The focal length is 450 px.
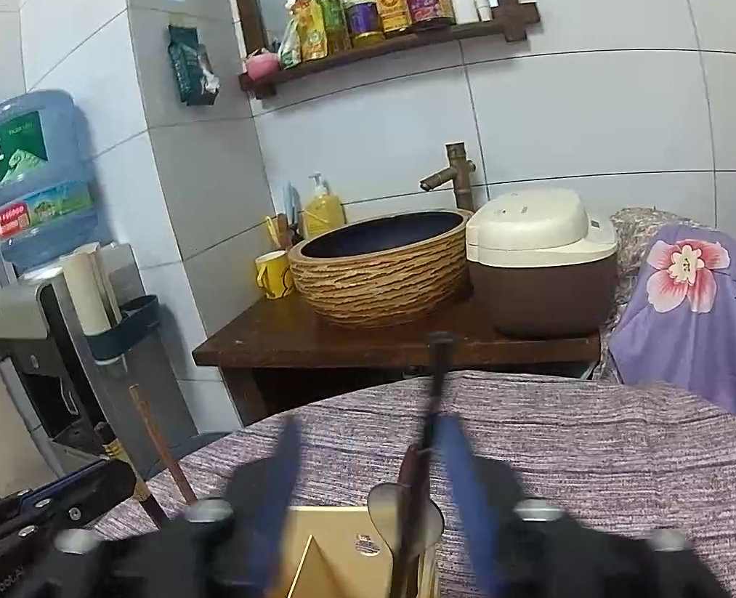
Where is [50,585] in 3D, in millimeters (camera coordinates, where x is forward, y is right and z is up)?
(54, -59, -52)

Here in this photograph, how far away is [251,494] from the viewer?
3.59 inches

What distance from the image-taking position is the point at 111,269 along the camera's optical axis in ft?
2.900

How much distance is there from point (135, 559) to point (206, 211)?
1.000 meters

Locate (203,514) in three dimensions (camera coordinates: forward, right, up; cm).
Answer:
(8.0, -3.4, -4.4)

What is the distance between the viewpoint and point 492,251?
0.606 meters

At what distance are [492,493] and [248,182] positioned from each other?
1.154 m

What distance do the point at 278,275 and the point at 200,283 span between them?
0.219 metres

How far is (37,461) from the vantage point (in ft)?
2.951

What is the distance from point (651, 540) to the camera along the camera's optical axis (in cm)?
6.7

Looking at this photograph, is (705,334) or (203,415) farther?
(203,415)

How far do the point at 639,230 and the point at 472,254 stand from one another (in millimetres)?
364

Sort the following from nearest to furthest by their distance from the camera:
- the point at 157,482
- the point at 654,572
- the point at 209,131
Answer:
the point at 654,572 < the point at 157,482 < the point at 209,131

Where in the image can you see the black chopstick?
[434,403]

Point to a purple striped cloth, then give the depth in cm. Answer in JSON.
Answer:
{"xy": [625, 498], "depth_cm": 31.8}

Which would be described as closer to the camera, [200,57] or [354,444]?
[354,444]

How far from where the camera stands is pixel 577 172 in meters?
0.940

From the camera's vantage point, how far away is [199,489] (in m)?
0.465

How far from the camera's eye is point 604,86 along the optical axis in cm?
83.8
